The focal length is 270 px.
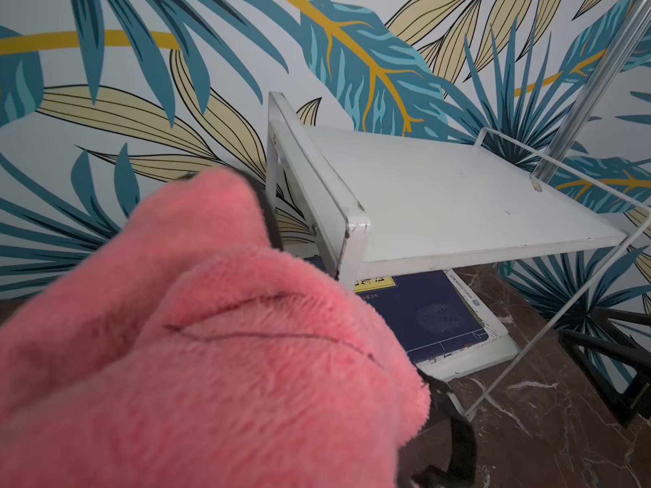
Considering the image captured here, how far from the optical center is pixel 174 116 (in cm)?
40.8

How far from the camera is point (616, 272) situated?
0.556m

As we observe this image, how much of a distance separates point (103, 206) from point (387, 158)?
442 millimetres

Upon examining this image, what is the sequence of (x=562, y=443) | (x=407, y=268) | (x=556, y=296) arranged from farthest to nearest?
(x=556, y=296) > (x=562, y=443) > (x=407, y=268)

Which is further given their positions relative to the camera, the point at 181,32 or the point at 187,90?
the point at 187,90

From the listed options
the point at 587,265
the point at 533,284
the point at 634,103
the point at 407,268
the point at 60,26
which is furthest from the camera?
the point at 533,284

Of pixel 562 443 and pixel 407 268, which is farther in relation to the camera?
pixel 562 443

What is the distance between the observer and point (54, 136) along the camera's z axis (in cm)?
38.5

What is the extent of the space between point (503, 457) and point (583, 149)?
0.660 metres

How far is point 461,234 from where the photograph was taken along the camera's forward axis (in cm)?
17.3

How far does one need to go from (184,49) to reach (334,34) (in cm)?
20.5

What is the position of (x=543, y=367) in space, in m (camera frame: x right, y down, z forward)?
(0.458, 0.243, 0.535)

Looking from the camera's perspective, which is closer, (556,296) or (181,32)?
(181,32)

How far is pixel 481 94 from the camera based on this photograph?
0.528m

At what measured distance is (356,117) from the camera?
48.4 cm

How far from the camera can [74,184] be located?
1.387 feet

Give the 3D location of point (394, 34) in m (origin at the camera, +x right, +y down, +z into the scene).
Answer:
(0.112, -0.312, 0.427)

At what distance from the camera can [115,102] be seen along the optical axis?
0.382 m

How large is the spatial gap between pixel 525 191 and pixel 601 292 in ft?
1.871

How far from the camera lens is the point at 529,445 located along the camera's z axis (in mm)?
418

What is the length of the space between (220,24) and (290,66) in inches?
3.85

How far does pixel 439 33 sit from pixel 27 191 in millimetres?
656

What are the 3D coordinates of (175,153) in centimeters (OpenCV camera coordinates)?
(-22.5, -12.8, 43.6)
